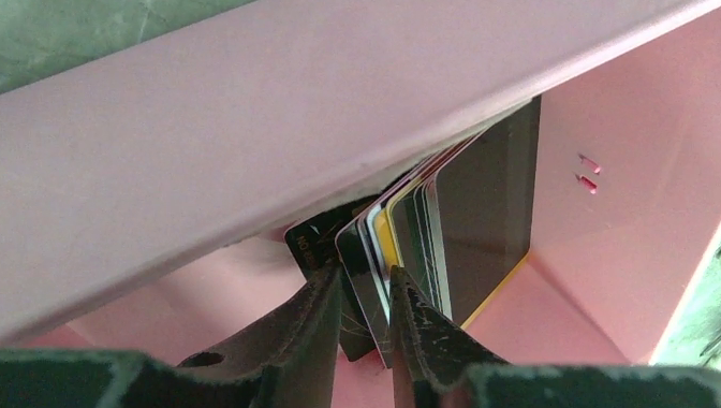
Q1. How distant is point (65, 165) from point (273, 77) in m? Reply in plain English.
A1. It's about 0.033 metres.

Q2. Is the camera closer to point (700, 249) than to point (273, 77)? Return a boolean.
A2. false

Q3. From the camera's viewpoint, is point (496, 191) closer in than point (65, 165)? Return a boolean.
A3. false

Q4. From where this photo was taken, how far away is point (351, 314) in m? Reply in plain English.
A4. Approximately 0.165 metres.

Q5. Find the depth of point (388, 56). Measure in m. Reply in plain English.
A5. I'd say 0.072 metres.

Q6. what depth is point (711, 6) at
Measure in m. Reply in plain English.
A6. Roughly 0.067 metres.

Q7. distance point (711, 6) and point (496, 191)
Measure in m. Reply in plain English.
A7. Approximately 0.096 metres.

